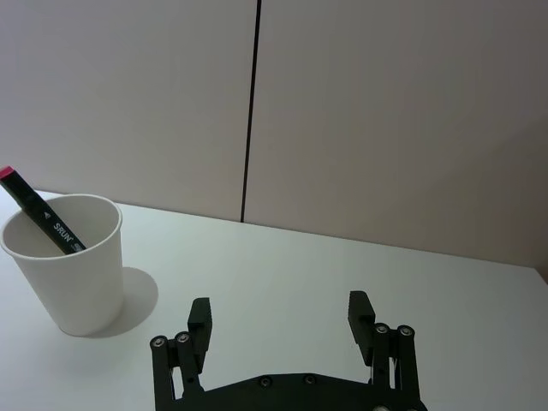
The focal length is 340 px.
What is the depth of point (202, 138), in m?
0.42
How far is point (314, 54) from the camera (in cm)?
34.7
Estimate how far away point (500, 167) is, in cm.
39.1
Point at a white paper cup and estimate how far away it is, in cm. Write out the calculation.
Pixel: (79, 286)
Endpoints: (33, 289), (120, 228)
Apparent span = sqrt((120 - 33)^2 + (289 - 228)^2) = 106 px
Real span: about 8.3 cm
Distance from the camera = focal length * real span / apparent span = 340 * 8.3 / 106 = 26.6 cm
